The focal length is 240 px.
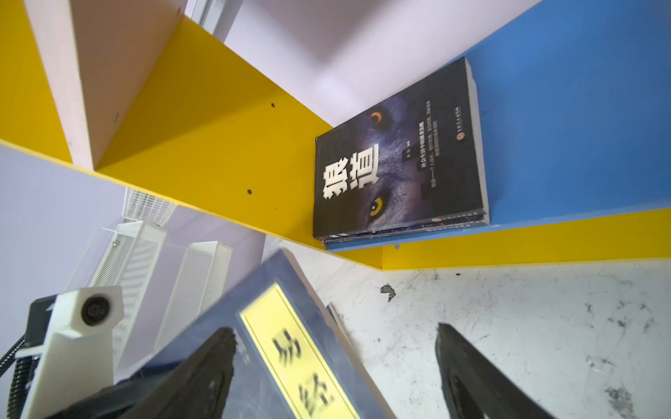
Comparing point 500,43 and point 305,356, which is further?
point 500,43

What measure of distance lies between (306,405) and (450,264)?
0.273 metres

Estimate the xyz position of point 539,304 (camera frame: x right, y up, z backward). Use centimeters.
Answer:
(22.9, -10.5, -25.9)

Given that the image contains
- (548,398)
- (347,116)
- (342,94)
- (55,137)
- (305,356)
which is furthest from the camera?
(347,116)

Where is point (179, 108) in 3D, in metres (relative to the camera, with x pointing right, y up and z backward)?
(-0.159, 0.092, -0.246)

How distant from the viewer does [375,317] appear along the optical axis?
1.337 feet

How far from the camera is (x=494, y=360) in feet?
0.890

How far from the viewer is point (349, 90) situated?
0.442 m

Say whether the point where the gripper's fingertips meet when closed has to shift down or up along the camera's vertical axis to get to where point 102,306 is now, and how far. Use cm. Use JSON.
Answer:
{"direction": "down", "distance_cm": 2.6}

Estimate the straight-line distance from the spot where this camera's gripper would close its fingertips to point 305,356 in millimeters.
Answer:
54

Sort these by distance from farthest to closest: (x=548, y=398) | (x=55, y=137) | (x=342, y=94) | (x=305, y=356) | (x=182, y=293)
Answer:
(x=182, y=293), (x=342, y=94), (x=548, y=398), (x=55, y=137), (x=305, y=356)

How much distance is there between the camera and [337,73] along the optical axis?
0.414m

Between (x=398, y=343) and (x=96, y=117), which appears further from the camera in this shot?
(x=398, y=343)

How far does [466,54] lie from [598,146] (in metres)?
0.166

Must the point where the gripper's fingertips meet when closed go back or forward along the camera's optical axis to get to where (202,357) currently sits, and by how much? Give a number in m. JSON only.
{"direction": "back", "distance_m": 0.018}

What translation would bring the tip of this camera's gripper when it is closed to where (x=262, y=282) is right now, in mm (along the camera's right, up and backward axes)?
(-42, 3, -54)

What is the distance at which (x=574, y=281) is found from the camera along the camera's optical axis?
0.805ft

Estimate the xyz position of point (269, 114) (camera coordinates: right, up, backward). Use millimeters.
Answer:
(-84, 114, -322)

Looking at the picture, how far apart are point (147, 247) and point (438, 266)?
24.11 inches

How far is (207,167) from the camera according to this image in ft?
0.830

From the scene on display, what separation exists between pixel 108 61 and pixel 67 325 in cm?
16.5

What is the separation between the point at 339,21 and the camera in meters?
0.344

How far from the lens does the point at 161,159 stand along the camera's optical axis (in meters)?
0.226

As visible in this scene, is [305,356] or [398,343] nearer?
[305,356]

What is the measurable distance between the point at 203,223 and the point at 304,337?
0.758 meters

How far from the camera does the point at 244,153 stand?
0.285 metres

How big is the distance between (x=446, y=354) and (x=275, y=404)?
0.343ft
